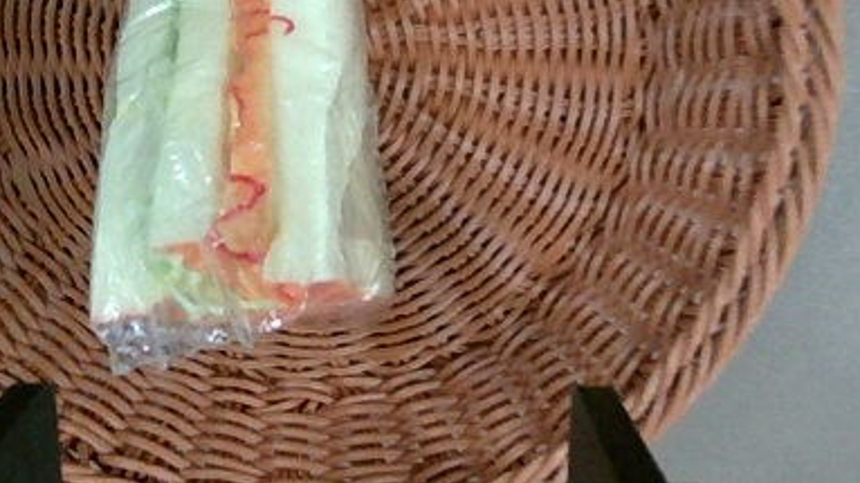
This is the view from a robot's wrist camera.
> For the basket at <650, 41>, the stationary target, which direction must the sandwich at <241, 97> be moved horizontally in the image?
Right.
> Does the basket at <650, 41> lie farther from the camera than the sandwich at <241, 97>, or closer to it?
Farther.
> The gripper should steer clear of the sandwich at <241, 97>. Does that mean moving down or up in the image?
Down.
